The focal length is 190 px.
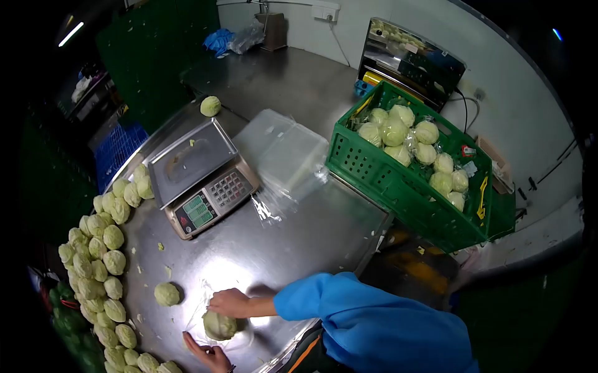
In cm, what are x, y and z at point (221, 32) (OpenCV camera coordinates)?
(-80.0, -140.3, 123.7)

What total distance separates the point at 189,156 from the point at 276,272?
0.491 metres

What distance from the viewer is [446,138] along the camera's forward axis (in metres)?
0.666

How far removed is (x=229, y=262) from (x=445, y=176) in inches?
33.18

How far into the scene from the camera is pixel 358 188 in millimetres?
664

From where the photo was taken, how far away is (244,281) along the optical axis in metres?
0.514

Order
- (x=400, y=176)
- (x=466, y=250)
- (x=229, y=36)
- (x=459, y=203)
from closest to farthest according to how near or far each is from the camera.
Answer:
(x=400, y=176) < (x=459, y=203) < (x=466, y=250) < (x=229, y=36)

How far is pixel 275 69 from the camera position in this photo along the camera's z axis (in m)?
1.341

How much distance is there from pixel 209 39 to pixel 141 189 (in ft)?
4.954

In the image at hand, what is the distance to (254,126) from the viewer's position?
0.764 meters

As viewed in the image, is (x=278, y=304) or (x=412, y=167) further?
(x=412, y=167)

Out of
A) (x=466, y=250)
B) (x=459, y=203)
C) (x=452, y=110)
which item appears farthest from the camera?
(x=466, y=250)

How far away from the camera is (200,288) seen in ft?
1.598

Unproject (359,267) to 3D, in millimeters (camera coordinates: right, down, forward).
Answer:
(160, 257, 526)

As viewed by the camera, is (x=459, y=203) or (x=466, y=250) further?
(x=466, y=250)

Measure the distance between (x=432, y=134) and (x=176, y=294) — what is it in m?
1.098

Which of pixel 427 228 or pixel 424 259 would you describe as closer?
pixel 427 228

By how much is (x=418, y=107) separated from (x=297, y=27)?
3.641 feet

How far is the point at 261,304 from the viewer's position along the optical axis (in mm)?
350

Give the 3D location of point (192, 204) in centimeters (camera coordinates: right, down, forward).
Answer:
(-37.5, 6.9, 54.8)

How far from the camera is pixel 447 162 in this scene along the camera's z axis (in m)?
0.663

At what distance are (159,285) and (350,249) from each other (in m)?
0.652

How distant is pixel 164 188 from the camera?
1.725ft
